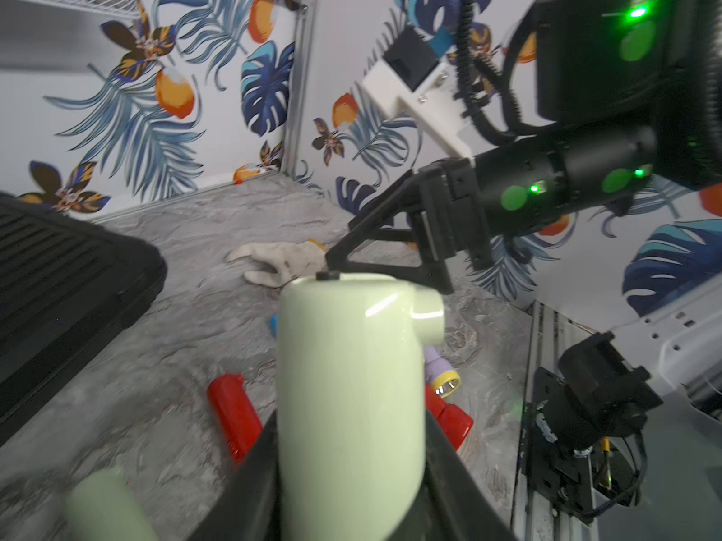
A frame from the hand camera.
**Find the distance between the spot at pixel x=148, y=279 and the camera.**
367 mm

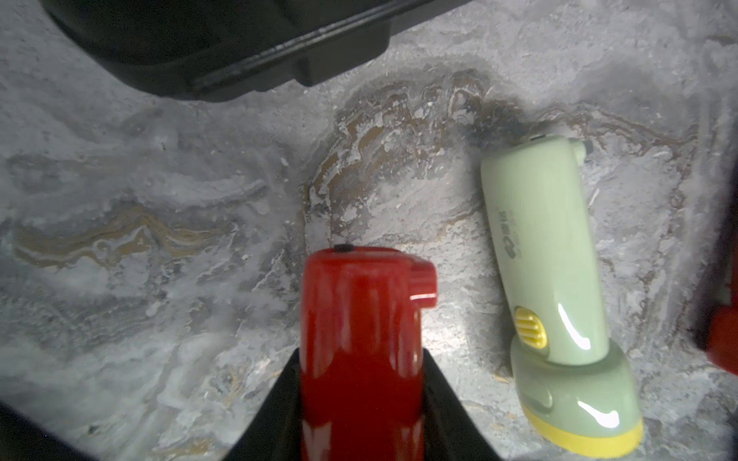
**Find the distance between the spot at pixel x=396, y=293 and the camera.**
69 mm

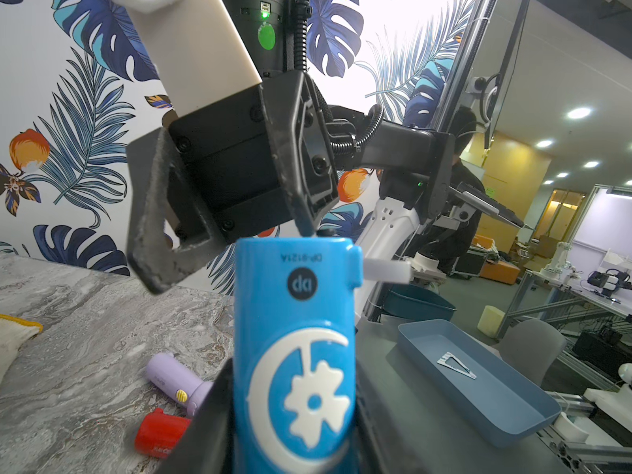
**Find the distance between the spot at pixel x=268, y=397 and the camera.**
62 mm

